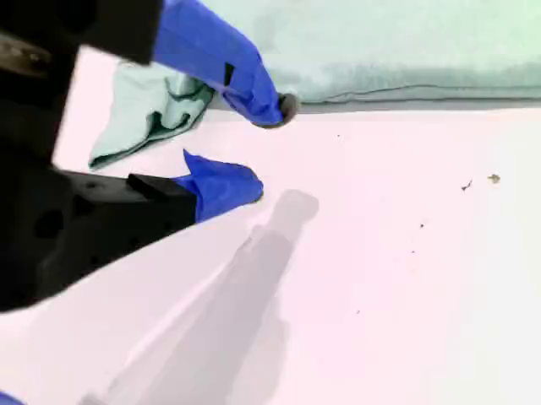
Estimate depth: the spot at pixel [483, 176]. Give it in millimetres. 121 millimeters
distance camera the spot at pixel [401, 218]
Give it in millimetres. 123 millimeters
Quick one: depth of the spot at pixel [348, 312]? Give it in millimetres. 108 millimeters
Is it more than 50 millimeters from the camera to the spot at pixel [438, 224]? yes
What's the camera's distance to the spot at pixel [396, 333]? Give it in millimetres. 99 millimeters
What's the z-distance of the spot at pixel [378, 300] from the camera? Give it in millimetres. 107 millimeters
